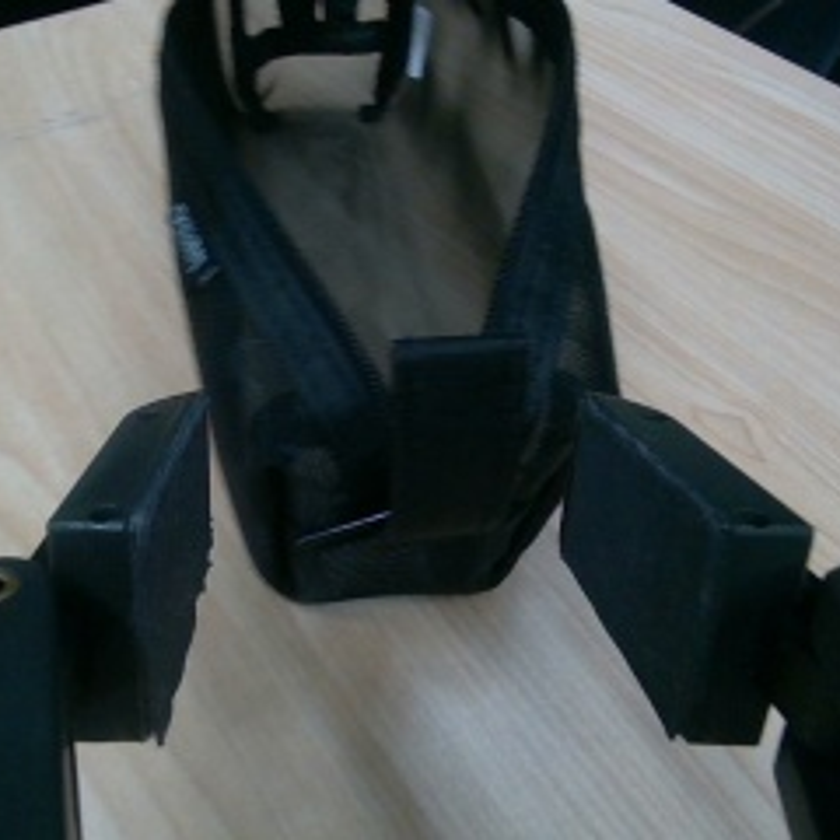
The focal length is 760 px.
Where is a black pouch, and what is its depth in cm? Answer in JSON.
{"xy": [400, 358], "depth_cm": 10.2}
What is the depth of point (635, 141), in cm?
28.6
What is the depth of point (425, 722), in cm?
15.3
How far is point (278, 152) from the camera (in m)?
0.27
